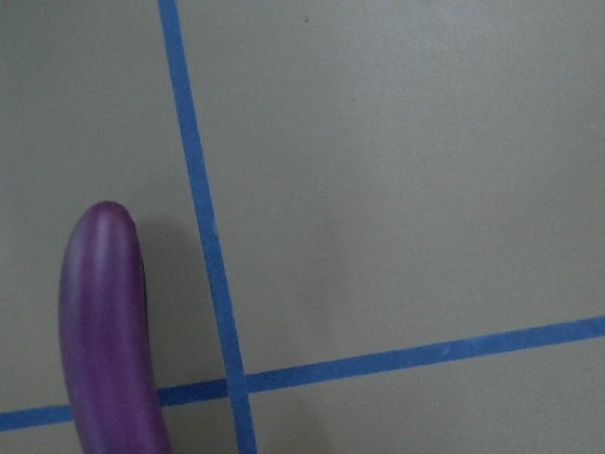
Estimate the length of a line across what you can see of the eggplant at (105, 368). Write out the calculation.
True size ≈ 4.0 cm
Edge pixels: (65, 376), (150, 360)
Size in pixels = √((150 − 65)² + (376 − 360)²) = 86 px
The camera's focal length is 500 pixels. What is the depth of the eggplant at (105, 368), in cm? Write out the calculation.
Depth = focal length × true size / size in pixels = 500 × 4.0 / 86 = 23.3 cm
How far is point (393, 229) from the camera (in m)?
0.263
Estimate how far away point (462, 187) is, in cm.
26.0
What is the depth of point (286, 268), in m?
0.267
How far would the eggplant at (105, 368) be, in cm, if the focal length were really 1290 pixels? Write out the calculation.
Depth = focal length × true size / size in pixels = 1290 × 4.0 / 86 = 60.0 cm
